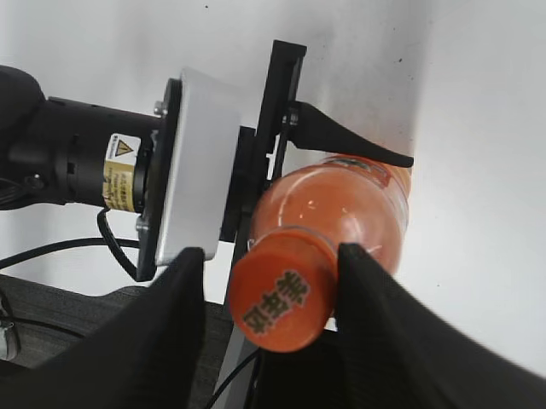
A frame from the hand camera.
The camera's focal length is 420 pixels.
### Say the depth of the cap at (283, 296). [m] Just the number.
0.112

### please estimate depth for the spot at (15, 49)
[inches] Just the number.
16.0

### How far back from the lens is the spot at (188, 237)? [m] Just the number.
0.157

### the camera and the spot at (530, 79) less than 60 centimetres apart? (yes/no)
Yes.

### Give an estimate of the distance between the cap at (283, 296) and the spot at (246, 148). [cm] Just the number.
11.7

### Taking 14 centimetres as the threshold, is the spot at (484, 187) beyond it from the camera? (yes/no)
Yes.

